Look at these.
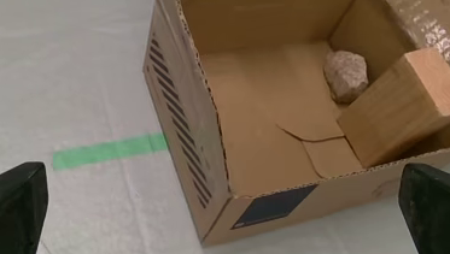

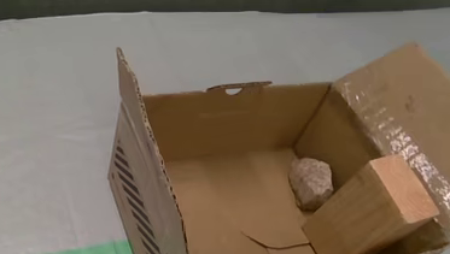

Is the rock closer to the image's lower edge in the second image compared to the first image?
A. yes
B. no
A. yes
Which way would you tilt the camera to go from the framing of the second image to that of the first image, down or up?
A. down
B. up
A. down
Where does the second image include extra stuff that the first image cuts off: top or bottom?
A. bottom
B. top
B. top
